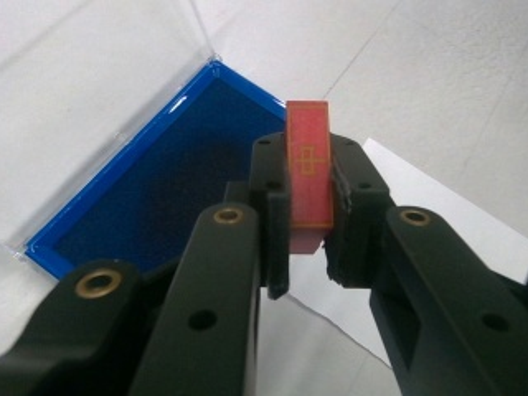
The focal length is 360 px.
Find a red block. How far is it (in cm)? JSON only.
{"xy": [307, 111], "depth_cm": 10.6}
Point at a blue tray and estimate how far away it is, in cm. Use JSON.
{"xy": [124, 221], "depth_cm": 16.1}
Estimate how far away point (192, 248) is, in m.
0.07
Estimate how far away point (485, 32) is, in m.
0.25
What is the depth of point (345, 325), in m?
0.17
